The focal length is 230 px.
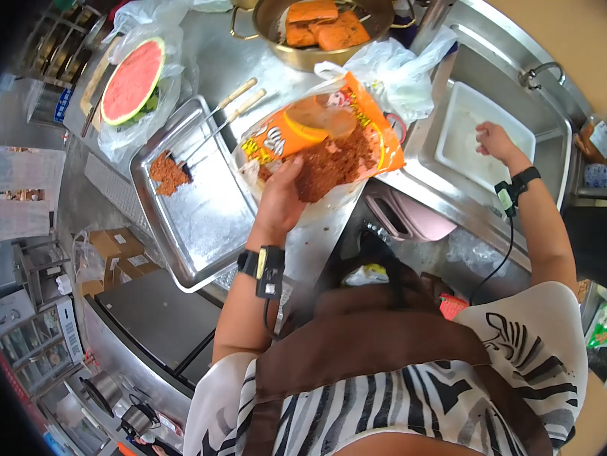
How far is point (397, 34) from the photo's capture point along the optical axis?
0.358m

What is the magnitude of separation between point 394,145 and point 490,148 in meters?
0.204

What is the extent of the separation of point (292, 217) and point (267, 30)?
1.594ft

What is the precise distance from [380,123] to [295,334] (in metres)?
0.372

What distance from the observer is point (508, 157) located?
281 millimetres

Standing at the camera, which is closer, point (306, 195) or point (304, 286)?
point (306, 195)

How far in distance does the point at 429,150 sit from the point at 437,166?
0.199 feet

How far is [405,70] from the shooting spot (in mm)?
343

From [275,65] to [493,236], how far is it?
2.166 ft

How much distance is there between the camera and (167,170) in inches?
19.49

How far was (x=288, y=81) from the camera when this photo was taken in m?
0.447

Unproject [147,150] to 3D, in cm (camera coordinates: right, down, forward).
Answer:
(-42.1, -19.8, 49.6)

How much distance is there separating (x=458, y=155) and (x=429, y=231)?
0.944 feet

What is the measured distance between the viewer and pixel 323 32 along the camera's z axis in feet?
1.204

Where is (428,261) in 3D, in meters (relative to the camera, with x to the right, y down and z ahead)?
(0.714, 0.200, 1.195)

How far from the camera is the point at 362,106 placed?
369mm

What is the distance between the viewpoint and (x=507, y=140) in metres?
0.284

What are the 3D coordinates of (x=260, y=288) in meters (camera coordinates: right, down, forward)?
(-0.057, 0.079, 0.295)

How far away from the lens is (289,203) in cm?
34.9
